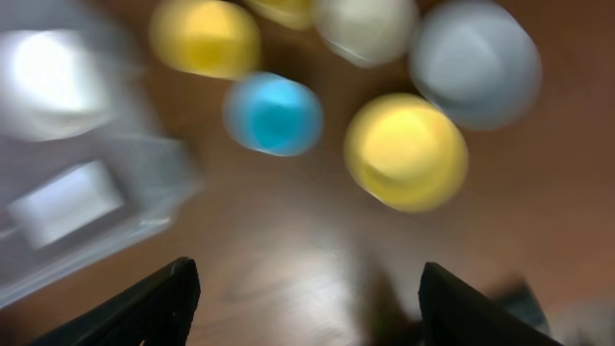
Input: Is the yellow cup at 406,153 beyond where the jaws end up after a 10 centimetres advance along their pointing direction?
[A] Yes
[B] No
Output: A
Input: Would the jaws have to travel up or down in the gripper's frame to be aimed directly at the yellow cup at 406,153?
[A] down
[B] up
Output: A
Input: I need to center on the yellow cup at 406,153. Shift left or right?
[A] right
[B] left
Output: A
